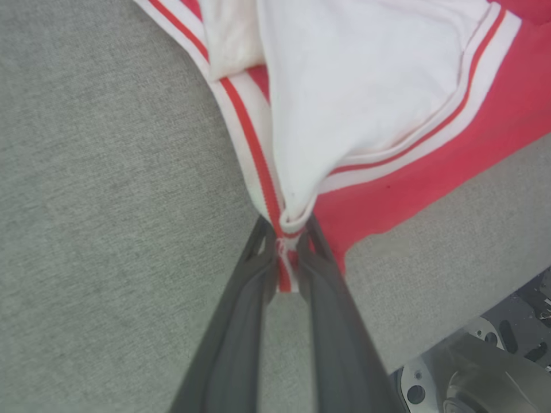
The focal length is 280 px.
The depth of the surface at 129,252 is 5.6 in.
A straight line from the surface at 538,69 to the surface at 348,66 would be 5.6 in long.
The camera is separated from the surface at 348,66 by 5.2 in.
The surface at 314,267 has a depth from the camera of 3.0 in.
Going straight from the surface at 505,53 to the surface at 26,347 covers 12.4 in.
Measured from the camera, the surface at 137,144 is 5.6 in away.
